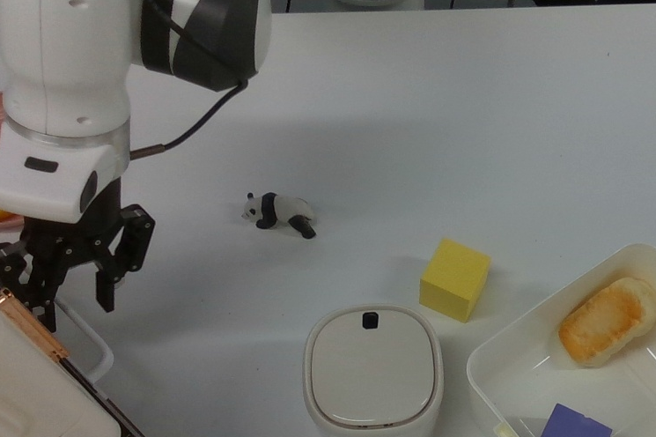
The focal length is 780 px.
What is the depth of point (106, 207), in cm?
63.0
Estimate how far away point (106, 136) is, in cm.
57.4
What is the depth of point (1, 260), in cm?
62.7
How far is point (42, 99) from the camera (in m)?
0.54
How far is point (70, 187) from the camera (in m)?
0.55
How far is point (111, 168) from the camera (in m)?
0.59
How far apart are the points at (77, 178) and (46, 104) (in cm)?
5.3
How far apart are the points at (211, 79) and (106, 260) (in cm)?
19.6
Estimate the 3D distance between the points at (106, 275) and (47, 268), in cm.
5.6
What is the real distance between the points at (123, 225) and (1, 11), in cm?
22.9
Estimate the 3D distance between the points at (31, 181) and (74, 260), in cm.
13.0
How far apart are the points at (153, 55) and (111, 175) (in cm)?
9.9
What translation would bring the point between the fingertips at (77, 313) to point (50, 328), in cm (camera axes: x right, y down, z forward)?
-1.1, 1.3, -2.7
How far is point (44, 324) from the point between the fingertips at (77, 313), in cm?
3.5
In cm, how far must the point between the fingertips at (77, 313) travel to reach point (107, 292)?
3.7
